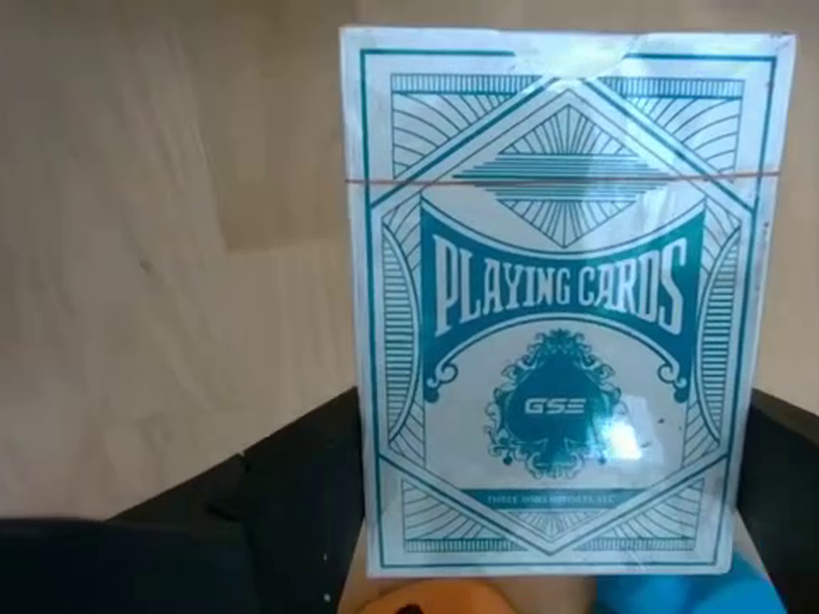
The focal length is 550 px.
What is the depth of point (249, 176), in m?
0.156
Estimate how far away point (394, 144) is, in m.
0.082
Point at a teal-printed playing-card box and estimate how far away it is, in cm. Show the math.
Location: (565, 154)
Edges: (355, 301), (760, 301)
Apparent span = 760 − 355 = 405 px
Real span ≈ 6.4 cm
Distance from the camera = focal length × real span ÷ apparent span = 550 × 6.4 ÷ 405 = 8.7 cm
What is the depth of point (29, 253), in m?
0.152
